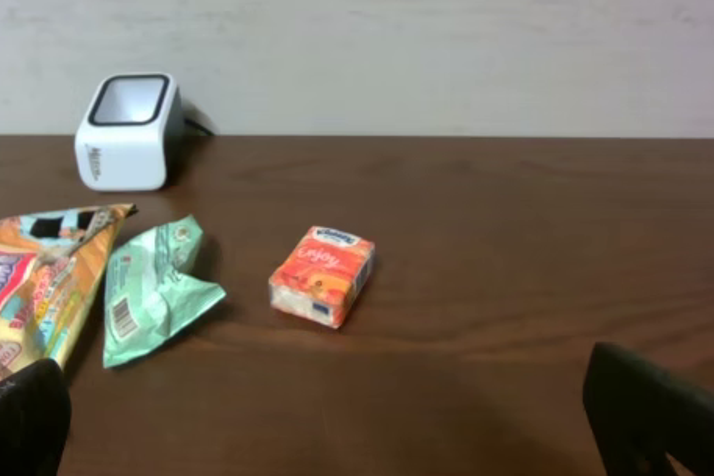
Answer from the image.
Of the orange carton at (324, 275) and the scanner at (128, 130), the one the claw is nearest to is the orange carton.
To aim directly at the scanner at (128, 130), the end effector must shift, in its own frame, down.
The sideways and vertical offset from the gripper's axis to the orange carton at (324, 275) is 0.004 m right and 0.103 m down.
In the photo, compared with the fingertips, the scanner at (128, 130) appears higher.
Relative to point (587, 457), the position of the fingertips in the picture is higher.
